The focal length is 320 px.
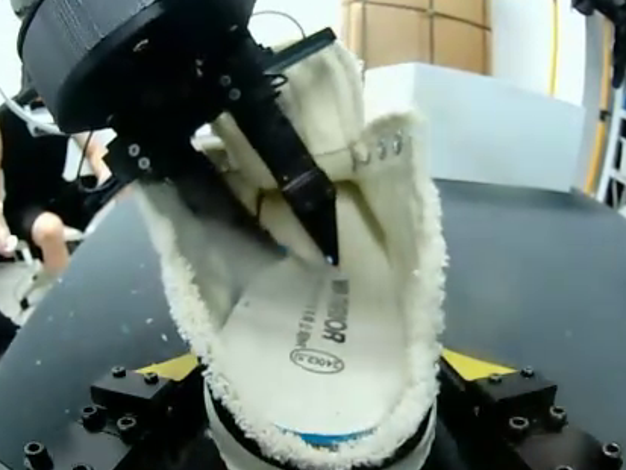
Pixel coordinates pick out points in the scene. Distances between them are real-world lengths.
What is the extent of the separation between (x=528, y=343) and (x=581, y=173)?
222.4 centimetres

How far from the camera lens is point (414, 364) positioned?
77 mm

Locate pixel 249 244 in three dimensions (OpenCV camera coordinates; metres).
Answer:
(-0.030, 0.005, 0.150)

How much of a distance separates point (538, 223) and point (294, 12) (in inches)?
58.58

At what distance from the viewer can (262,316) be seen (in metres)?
0.12

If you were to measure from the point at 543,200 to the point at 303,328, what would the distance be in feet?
1.25

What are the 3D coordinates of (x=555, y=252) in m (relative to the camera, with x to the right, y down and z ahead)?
(0.209, 0.014, 0.220)

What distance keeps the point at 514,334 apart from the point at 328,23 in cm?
158.6

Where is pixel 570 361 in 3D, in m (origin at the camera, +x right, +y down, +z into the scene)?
(0.134, 0.066, 0.117)

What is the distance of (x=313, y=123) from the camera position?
0.14 metres

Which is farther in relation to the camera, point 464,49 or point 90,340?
point 464,49

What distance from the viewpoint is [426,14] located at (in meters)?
1.23

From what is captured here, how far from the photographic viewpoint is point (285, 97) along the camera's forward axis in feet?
0.45

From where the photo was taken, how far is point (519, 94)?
0.33 meters

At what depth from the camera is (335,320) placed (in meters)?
0.12

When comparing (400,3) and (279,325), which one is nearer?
(279,325)

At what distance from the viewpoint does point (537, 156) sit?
36.3cm

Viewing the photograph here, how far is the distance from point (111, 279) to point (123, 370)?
13.5 centimetres

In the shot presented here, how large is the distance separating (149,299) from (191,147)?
0.10 meters

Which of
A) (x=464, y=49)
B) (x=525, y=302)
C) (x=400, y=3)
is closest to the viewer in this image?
(x=525, y=302)

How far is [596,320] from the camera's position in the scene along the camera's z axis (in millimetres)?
140

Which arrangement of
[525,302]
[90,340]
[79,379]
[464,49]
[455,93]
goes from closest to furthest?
[79,379], [90,340], [525,302], [455,93], [464,49]
